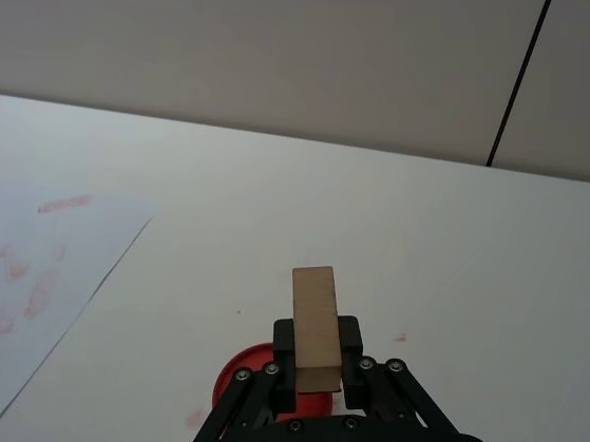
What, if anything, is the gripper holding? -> A rectangular wooden block
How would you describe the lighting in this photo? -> Rather dim and soft
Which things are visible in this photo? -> A black gripper, a wooden block, a round red object, a white table and a sheet of white paper with reddish marks are visible.
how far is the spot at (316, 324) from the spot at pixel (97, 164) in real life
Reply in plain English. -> Taking depth into account, the spot at pixel (97, 164) and the spot at (316, 324) are 31.9 cm apart.
